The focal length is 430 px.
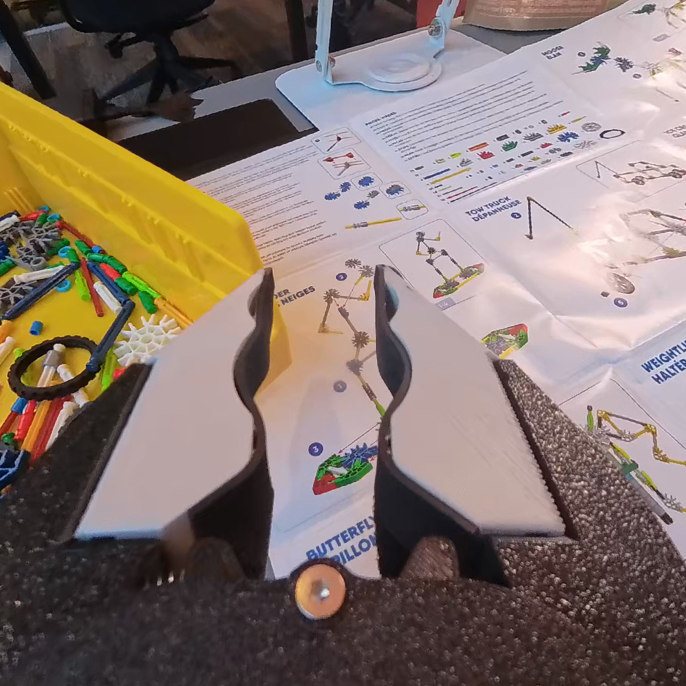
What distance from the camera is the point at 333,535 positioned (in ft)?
0.609

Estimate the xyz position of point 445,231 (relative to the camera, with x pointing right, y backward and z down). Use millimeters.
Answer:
(69, -288, -77)

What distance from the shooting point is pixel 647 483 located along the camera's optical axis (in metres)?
0.189

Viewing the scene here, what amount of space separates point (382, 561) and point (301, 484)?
0.047 metres

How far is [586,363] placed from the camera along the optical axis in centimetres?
22.4

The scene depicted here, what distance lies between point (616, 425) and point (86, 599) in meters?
0.217

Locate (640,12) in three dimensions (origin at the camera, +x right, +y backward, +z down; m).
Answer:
(0.290, -0.407, -0.324)

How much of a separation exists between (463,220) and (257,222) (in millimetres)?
144

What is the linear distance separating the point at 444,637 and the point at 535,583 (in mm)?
17

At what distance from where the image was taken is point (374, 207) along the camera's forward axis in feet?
1.008

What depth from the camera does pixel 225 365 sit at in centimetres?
9.3

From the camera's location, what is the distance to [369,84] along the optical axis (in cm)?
41.1

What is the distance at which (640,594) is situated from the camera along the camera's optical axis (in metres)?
0.059

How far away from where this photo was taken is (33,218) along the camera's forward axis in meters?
0.325

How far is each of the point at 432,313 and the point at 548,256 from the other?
194 mm

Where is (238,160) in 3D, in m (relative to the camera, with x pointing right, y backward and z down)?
(-0.089, -0.355, -0.156)

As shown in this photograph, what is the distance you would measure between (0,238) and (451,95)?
39.0 cm

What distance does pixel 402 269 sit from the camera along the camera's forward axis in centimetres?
27.1
